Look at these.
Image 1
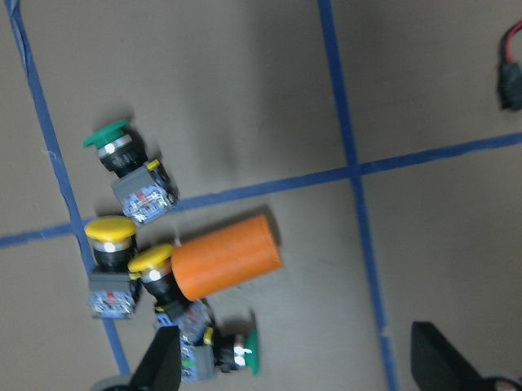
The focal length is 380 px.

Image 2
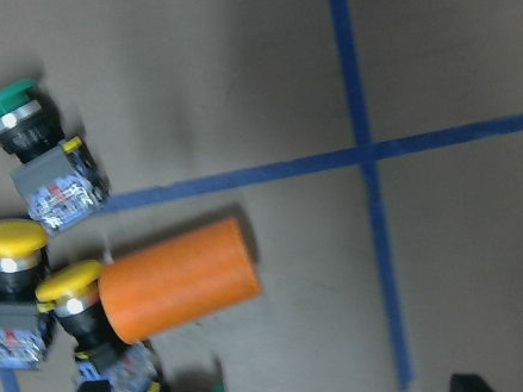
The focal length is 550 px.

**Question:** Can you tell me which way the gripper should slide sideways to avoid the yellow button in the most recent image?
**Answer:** right

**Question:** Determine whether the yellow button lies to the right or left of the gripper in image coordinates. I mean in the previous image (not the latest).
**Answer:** left

